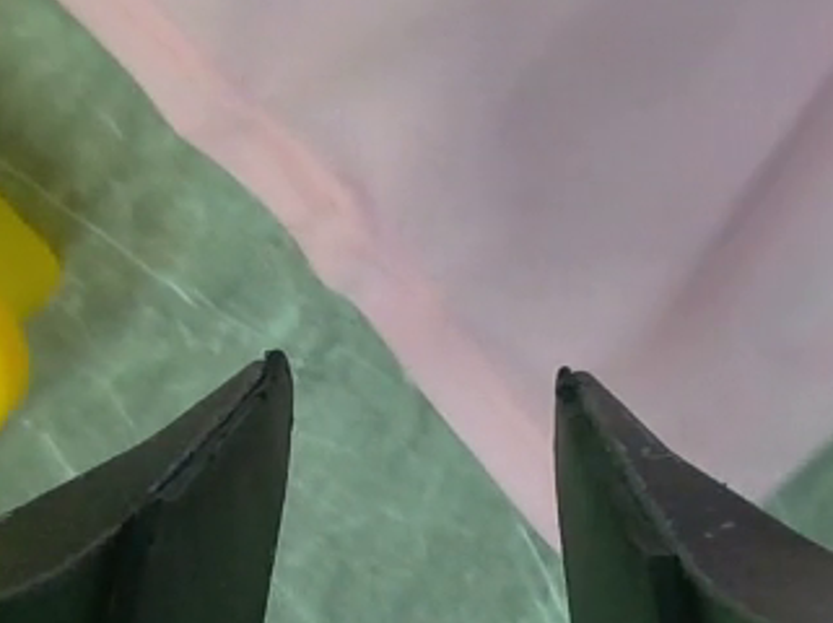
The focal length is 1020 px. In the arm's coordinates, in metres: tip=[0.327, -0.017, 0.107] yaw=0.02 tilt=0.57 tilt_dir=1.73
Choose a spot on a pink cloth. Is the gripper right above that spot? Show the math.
Pink cloth: pixel (652, 6)
Going straight down, the gripper lands at: (477, 219)
Gap right in the image: about 0.038 m
Gap up in the image: about 0.049 m
Image right, in the arm's axes = (cos(yaw), sin(yaw)) = (cos(0.02), sin(0.02)) = (1.000, 0.020)
Image up, in the arm's axes = (-sin(yaw), cos(yaw)) = (-0.020, 1.000)
Move = gap right * image right + gap up * image up = 0.038 * (1.000, 0.020) + 0.049 * (-0.020, 1.000) = (0.037, 0.050) m
Target = tip + move = (0.327, -0.017) + (0.037, 0.050) = (0.364, 0.033) m
Length of the move = sqrt(0.037^2 + 0.050^2) = 0.062 m
Lined up (within 0.02 m)? 0.062 >= 0.02, so no
